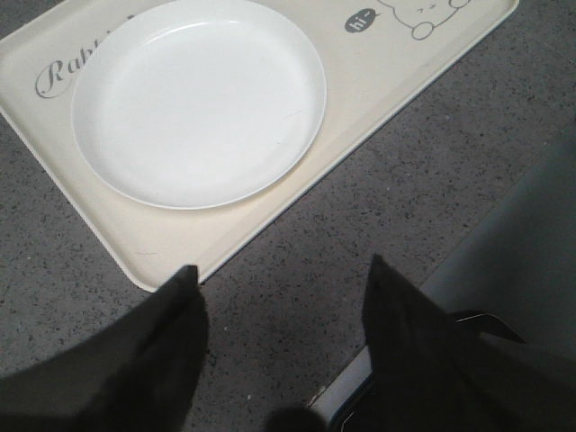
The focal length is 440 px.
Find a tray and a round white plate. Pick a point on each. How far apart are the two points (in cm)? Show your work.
Tray: pixel (382, 49), depth ~ 35.1 cm
Round white plate: pixel (199, 103), depth ~ 33.7 cm
Difference in the image plane ~ 15.0 cm
Depth difference = 35.1 - 33.7 = 1.4 cm
Straight-line distance = sqrt(difference in the image plane**2 + depth difference**2) = sqrt(15.0**2 + 1.4**2) = 15.1 cm
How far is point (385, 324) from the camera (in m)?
0.100
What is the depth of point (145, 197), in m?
0.299
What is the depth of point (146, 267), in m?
0.288
